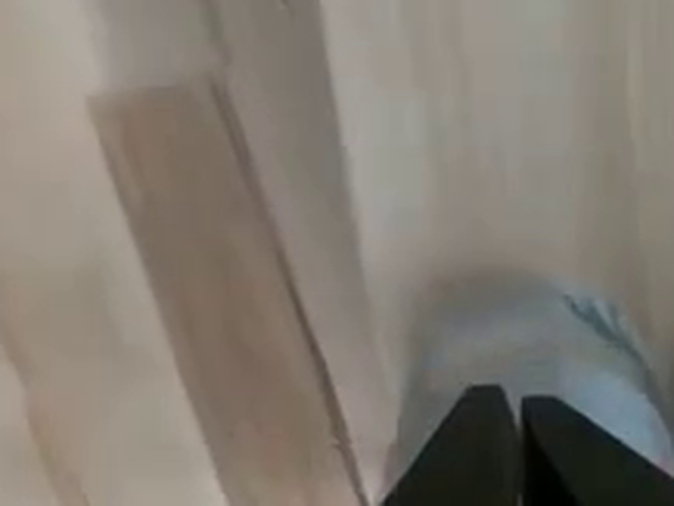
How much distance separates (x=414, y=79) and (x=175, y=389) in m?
0.137

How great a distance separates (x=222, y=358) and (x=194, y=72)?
85mm

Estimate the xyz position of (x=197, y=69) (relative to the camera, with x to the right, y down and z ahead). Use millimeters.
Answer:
(-36, -49, 274)

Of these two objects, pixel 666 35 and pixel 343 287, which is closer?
pixel 666 35

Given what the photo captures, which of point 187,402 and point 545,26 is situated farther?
point 187,402

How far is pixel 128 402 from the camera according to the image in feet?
1.034

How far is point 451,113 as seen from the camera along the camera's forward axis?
0.221 metres

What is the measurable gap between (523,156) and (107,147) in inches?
4.86

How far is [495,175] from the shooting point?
0.735ft

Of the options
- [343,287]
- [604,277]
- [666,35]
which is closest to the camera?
[666,35]

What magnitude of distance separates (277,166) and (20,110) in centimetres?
7.3

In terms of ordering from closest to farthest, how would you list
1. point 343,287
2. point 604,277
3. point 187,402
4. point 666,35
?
point 666,35
point 604,277
point 343,287
point 187,402

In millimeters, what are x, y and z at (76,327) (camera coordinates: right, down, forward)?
(-76, 22, 308)

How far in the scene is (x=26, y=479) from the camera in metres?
0.331

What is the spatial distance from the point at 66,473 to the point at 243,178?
0.117 m

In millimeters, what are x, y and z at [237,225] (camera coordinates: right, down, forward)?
(-27, -8, 288)

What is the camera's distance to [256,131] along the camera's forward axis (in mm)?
278

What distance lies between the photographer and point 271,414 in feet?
1.013

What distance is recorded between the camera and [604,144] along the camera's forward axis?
21.7cm

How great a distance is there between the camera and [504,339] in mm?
203

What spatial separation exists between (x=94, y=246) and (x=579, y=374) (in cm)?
16.2

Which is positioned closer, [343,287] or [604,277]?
[604,277]

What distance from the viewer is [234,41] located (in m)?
0.270
